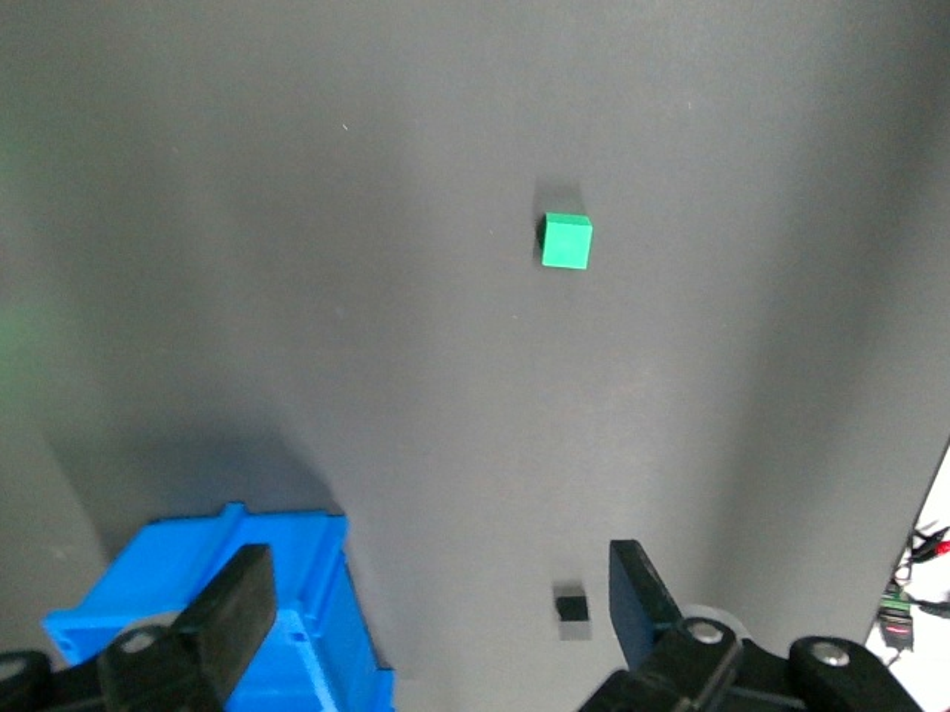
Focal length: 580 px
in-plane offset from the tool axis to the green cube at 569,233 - right: 8.0cm and up: 13.8cm
